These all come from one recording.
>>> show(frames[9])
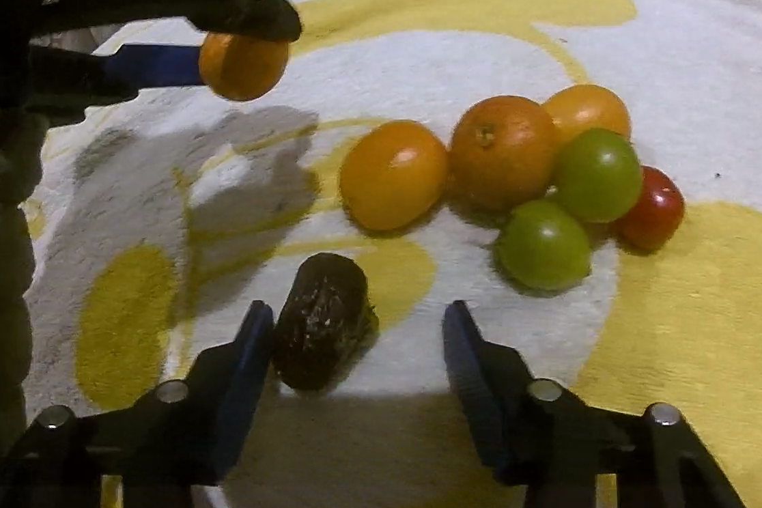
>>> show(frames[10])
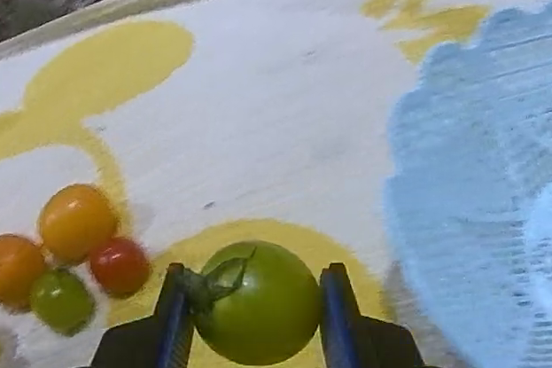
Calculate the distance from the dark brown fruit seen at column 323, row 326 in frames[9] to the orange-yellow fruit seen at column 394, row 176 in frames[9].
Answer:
About 2.3 inches
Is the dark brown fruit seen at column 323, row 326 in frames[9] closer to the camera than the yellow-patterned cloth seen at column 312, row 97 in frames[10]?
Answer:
Yes
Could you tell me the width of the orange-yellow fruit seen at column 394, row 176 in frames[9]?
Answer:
About 1.6 inches
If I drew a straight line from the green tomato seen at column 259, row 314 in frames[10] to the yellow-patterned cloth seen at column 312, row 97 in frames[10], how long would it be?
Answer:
About 8.4 inches
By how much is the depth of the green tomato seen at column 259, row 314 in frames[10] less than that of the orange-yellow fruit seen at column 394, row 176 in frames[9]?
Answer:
1.1 inches
